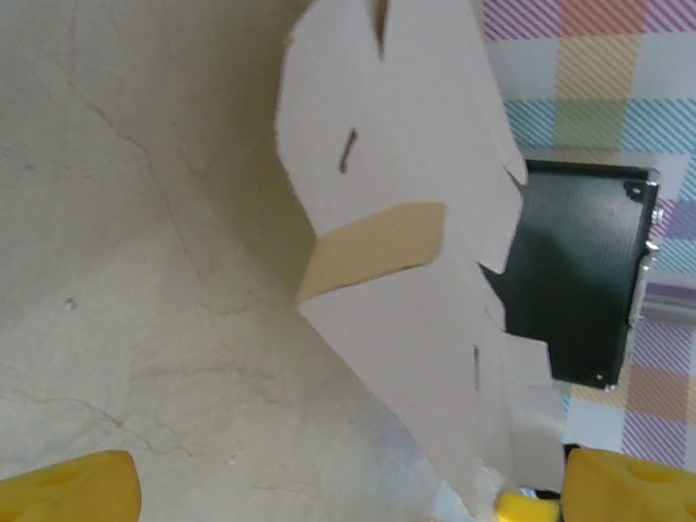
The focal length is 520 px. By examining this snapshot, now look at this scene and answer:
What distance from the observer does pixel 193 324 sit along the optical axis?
22.3cm

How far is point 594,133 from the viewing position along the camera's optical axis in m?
0.704

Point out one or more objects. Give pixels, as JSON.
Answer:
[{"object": "paper box", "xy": [405, 228]}]

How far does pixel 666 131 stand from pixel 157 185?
0.690 m

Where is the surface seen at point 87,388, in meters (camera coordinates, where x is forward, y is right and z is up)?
(0.177, -0.092, -0.045)

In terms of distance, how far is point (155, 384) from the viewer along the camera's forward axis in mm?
207

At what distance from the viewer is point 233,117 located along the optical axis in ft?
0.750

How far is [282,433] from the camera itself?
0.309 m

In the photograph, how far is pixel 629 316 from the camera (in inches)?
25.67

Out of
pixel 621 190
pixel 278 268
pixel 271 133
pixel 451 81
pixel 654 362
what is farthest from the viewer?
pixel 654 362

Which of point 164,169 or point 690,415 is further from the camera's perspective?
point 690,415

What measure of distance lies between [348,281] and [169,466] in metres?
0.116

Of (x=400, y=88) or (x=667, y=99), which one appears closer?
(x=400, y=88)

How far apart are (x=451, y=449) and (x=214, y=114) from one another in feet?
0.713

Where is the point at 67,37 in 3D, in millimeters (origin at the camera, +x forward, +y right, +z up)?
(155, -84, 67)

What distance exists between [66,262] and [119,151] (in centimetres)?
4.2

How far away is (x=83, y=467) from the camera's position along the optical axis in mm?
80

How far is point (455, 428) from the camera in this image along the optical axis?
299 millimetres
